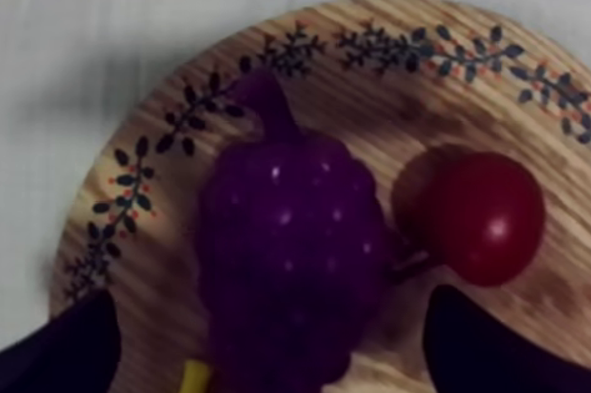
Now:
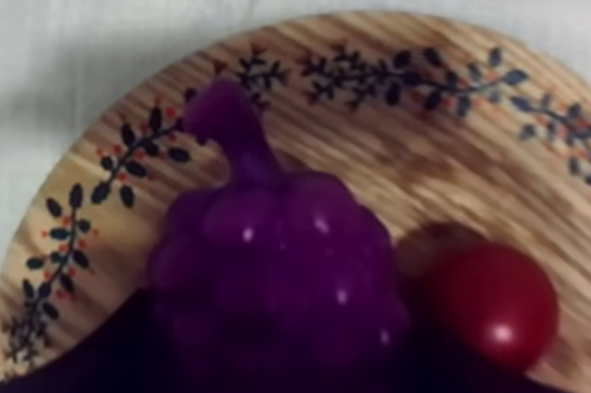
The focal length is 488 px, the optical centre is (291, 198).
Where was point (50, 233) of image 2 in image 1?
[117, 180]
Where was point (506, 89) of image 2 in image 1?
[506, 60]
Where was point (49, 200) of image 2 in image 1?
[117, 151]
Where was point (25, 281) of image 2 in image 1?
[90, 224]
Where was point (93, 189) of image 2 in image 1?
[158, 140]
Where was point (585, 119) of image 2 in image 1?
[575, 86]
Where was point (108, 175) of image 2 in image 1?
[172, 128]
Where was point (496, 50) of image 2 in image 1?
[497, 28]
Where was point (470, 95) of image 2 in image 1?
[476, 64]
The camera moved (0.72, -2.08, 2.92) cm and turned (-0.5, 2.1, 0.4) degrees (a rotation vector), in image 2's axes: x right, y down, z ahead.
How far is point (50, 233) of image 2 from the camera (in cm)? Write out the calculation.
Same point in image 1: (117, 180)
Lens distortion: too large to triangulate
Estimated depth ≈ 15.5 cm
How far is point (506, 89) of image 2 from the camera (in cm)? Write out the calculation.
Same point in image 1: (506, 60)
Lens distortion: too large to triangulate
Estimated depth ≈ 14.9 cm
